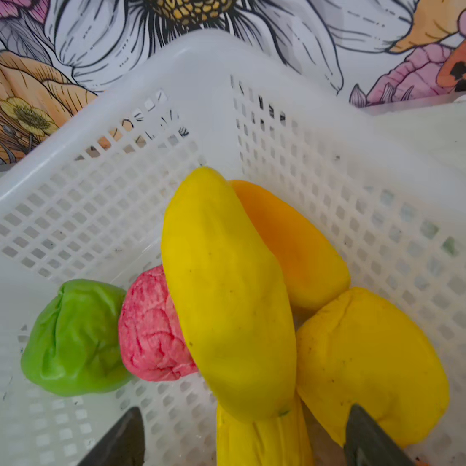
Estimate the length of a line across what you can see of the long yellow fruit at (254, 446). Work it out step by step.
True size ≈ 4.8 cm
Edges: (216, 447), (311, 445)
Apparent size = √((311 − 216)² + (447 − 445)²) = 95 px
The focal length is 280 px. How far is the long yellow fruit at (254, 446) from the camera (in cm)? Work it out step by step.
Depth = focal length × true size / apparent size = 280 × 4.8 / 95 = 14.1 cm
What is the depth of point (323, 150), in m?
0.145
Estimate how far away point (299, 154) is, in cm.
16.6
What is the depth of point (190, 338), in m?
0.122
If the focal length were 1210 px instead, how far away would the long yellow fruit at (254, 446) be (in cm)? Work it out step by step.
Depth = focal length × true size / apparent size = 1210 × 4.8 / 95 = 61.1 cm
